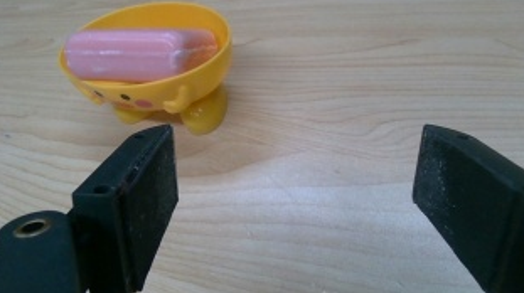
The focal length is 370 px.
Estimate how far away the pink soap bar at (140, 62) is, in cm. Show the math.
Real span ≈ 2.8 cm
Opposite edges: (140, 29), (140, 81)
Apparent span = 81 - 29 = 52 px
Distance from the camera = focal length · real span / apparent span = 370 · 2.8 / 52 = 19.9 cm
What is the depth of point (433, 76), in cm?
21.8
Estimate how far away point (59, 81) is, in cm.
32.4
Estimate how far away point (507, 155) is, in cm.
17.9
